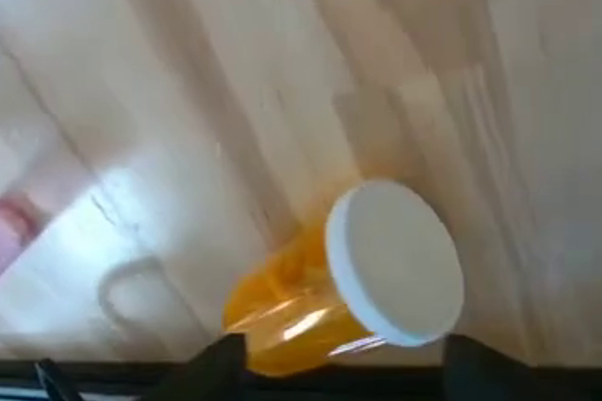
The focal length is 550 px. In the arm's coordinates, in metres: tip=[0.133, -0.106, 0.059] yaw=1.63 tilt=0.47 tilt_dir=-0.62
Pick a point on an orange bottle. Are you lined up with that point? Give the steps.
Orange bottle: at (354, 291)
Where the gripper would land: (402, 189)
Gap right in the picture ~ -0.006 m
Gap up in the picture ~ -0.010 m
Picture right, in the arm's axes = (cos(yaw), sin(yaw)) = (cos(1.63), sin(1.63)) = (-0.059, 0.998)
Picture up, in the arm's axes = (-sin(yaw), cos(yaw)) = (-0.998, -0.059)
Move = gap right * picture right + gap up * picture up = -0.006 * (-0.059, 0.998) + (-0.010) * (-0.998, -0.059) = (0.010, -0.005) m
New position = tip + move = (0.133, -0.106) + (0.010, -0.005) = (0.143, -0.111) m
Distance to move = sqrt(0.010**2 + (-0.005)**2) = 0.011 m
Lined up (within 0.02 m)? 0.011 < 0.02, so yes
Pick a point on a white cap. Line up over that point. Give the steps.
White cap: at (391, 255)
Where the gripper would land: (402, 189)
Gap right in the picture ~ 0.001 m
Gap up in the picture ~ -0.010 m
Picture right, in the arm's axes = (cos(yaw), sin(yaw)) = (cos(1.63), sin(1.63)) = (-0.059, 0.998)
Picture up, in the arm's axes = (-sin(yaw), cos(yaw)) = (-0.998, -0.059)
Move = gap right * picture right + gap up * picture up = 0.001 * (-0.059, 0.998) + (-0.010) * (-0.998, -0.059) = (0.010, 0.002) m
New position = tip + move = (0.133, -0.106) + (0.010, 0.002) = (0.143, -0.104) m
Distance to move = sqrt(0.010**2 + 0.002**2) = 0.010 m
Already lined up (within 0.02 m)? 0.010 < 0.02, so yes
